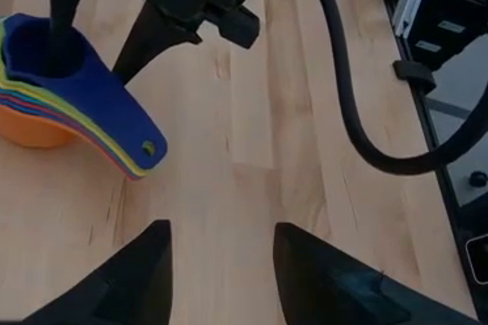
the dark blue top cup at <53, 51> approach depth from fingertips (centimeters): 19.3
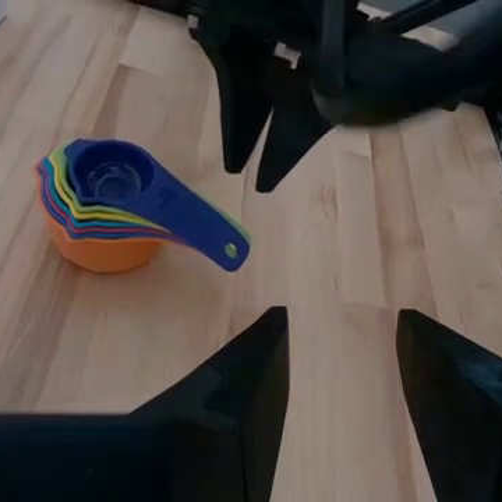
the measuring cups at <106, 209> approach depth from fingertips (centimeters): 17.8
